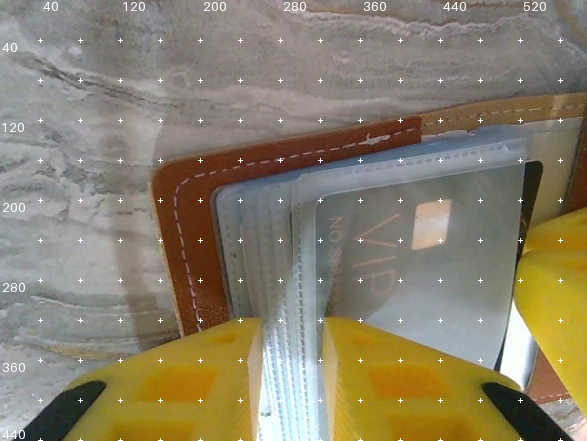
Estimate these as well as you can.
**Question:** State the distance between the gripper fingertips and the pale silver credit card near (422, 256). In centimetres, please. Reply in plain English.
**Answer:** The gap is 3.4 cm.

